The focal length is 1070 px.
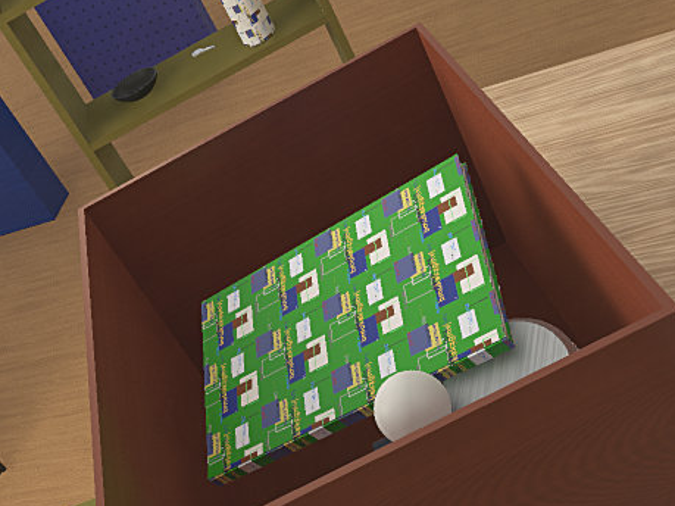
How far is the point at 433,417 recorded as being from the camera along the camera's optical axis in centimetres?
57.8

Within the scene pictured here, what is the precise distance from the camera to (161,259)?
0.87 meters

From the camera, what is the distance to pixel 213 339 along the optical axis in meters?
0.74

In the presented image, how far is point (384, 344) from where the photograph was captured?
25.32 inches

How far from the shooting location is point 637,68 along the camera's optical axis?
3.489ft

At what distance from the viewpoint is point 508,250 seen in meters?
0.93

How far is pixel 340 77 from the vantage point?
2.707 feet

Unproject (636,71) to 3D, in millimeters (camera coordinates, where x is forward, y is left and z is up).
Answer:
(1061, -285, 173)

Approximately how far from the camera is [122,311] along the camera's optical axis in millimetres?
786

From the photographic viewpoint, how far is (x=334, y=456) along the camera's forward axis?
32.38 inches
